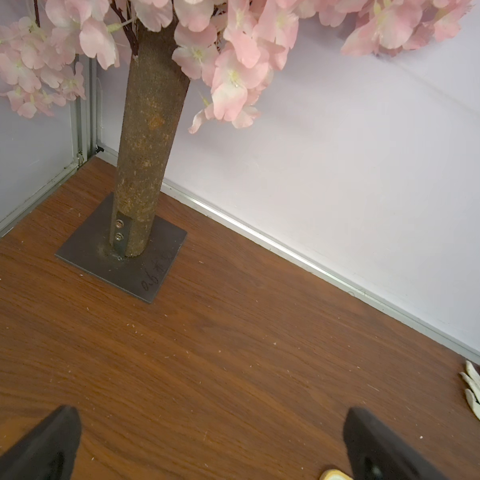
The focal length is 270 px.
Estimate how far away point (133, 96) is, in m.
0.231
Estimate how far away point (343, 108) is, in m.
0.364
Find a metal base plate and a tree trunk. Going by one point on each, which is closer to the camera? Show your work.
Metal base plate: at (134, 274), depth ≈ 38.4 cm
Tree trunk: at (158, 84), depth ≈ 21.6 cm
Depths: 21.6 < 38.4
Answer: tree trunk
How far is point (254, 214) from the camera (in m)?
0.520
